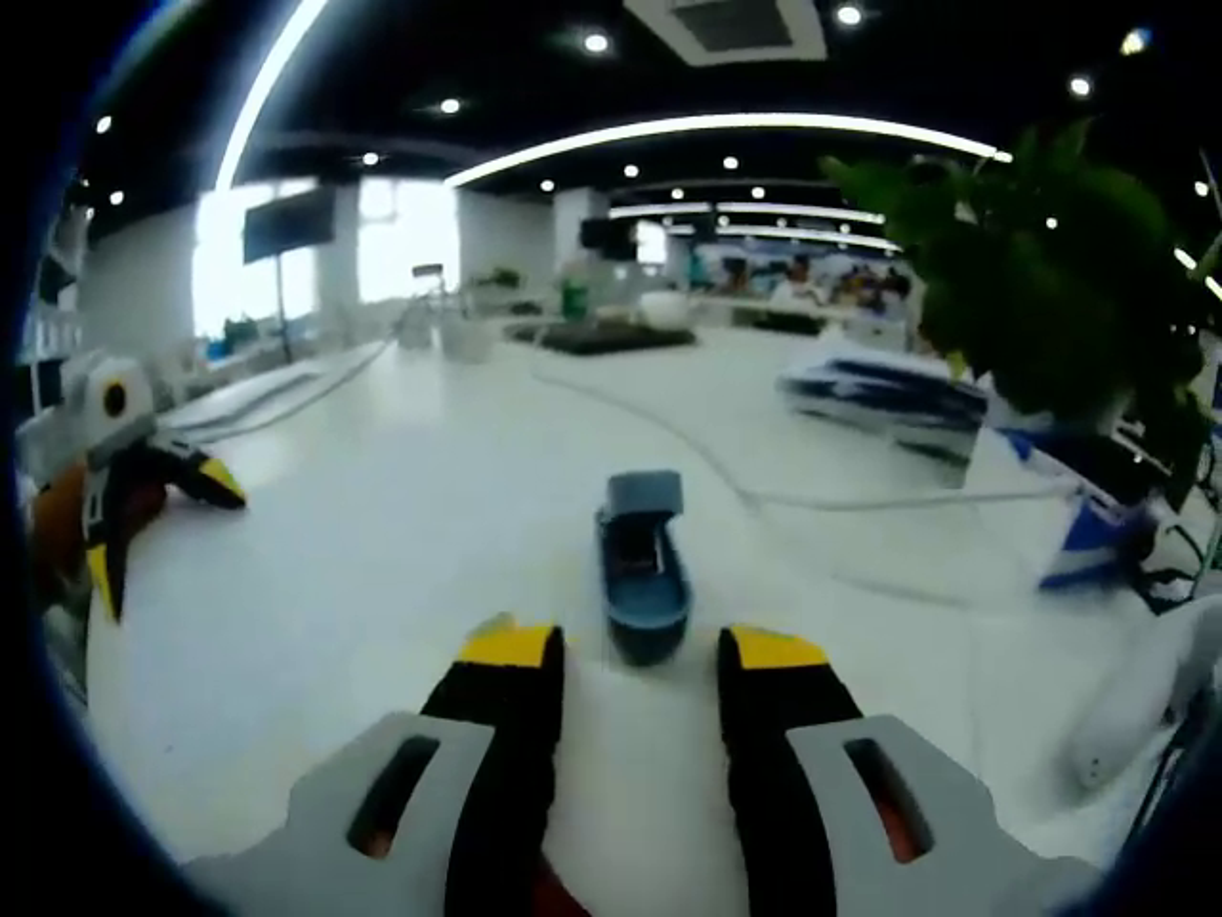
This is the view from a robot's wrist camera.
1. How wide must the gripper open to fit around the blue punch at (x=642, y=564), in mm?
It measures about 25 mm.
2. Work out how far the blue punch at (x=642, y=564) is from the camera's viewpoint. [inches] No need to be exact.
Its depth is about 5 in.
